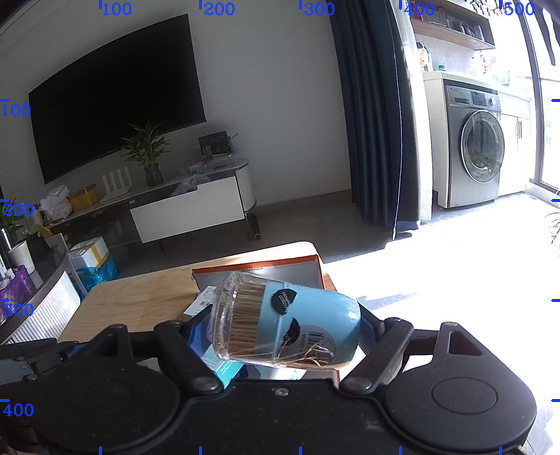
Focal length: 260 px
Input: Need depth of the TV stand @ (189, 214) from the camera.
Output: 126.1 centimeters
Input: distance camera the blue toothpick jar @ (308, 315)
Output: 10.7 centimeters
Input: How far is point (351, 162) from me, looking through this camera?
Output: 157.3 centimeters
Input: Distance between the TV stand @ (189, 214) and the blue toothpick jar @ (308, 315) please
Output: 126.2 centimeters
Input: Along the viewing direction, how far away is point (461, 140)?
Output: 121.9 centimeters
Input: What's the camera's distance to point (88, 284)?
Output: 114.1 centimeters
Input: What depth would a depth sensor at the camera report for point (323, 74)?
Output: 138.0 centimeters
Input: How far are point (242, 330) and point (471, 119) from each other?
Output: 180.2 centimeters
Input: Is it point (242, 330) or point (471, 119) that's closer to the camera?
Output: point (242, 330)
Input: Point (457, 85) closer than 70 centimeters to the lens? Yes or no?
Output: no
